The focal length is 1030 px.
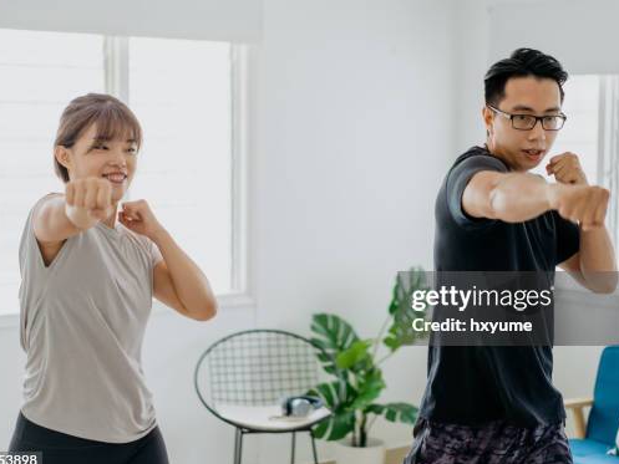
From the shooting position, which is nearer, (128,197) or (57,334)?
(57,334)

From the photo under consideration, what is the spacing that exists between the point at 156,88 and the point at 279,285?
98 cm

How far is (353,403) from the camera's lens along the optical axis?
4.16 metres

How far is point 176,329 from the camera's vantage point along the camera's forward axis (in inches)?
160

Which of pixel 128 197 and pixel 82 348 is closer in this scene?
pixel 82 348

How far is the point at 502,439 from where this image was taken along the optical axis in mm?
2041

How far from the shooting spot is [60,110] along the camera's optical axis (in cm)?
375

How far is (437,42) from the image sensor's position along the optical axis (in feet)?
15.7

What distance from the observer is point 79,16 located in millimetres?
3672

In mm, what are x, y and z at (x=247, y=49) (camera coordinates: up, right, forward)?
(750, -255, 4203)

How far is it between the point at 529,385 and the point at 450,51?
3.02 meters

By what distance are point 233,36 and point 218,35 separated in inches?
2.8

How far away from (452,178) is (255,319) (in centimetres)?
251

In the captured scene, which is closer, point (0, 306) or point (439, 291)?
point (439, 291)

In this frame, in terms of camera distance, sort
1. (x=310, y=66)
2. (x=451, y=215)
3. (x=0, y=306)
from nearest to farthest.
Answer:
(x=451, y=215)
(x=0, y=306)
(x=310, y=66)

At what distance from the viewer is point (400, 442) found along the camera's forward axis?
482 cm

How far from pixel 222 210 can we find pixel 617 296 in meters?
1.66

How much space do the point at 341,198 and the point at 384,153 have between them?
0.31 metres

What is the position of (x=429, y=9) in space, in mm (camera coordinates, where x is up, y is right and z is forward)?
(1035, 555, 4744)

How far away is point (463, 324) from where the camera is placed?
6.75 feet

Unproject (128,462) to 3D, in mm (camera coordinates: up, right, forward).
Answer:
(-467, -366, 2089)

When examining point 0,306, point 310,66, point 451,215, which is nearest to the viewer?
point 451,215

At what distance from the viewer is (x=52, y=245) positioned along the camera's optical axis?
6.63 feet
